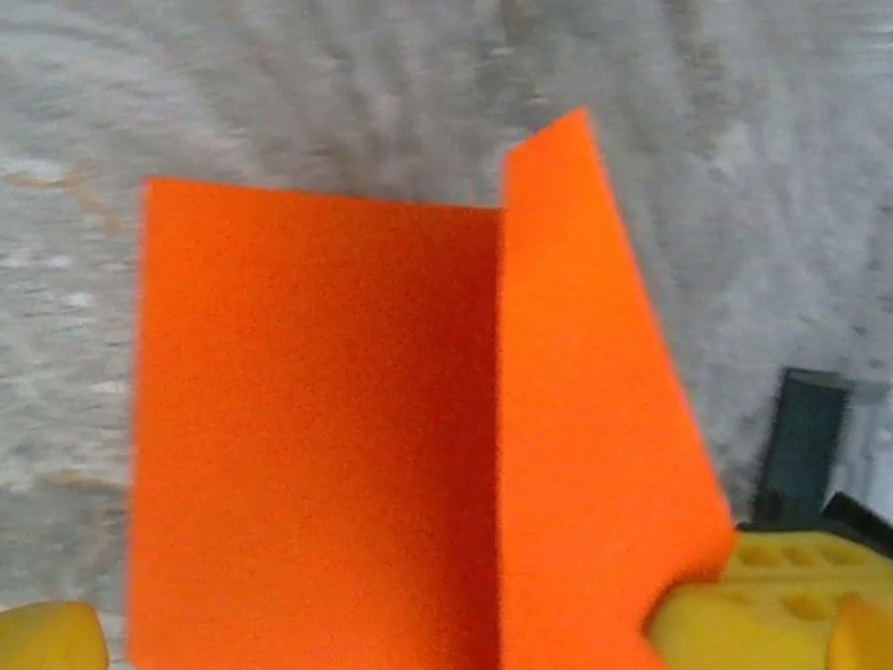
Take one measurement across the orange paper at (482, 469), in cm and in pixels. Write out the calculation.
Real span ≈ 11.5 cm
Edge pixels: (135, 469), (710, 469)
Apparent span = 710 - 135 = 575 px
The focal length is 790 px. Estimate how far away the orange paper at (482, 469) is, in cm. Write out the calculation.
Distance = focal length · real span / apparent span = 790 · 11.5 / 575 = 15.8 cm
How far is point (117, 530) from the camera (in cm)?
15.4
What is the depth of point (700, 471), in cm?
15.8
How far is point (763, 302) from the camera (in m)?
0.453
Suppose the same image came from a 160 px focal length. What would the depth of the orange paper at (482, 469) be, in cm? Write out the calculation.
Distance = focal length · real span / apparent span = 160 · 11.5 / 575 = 3.2 cm
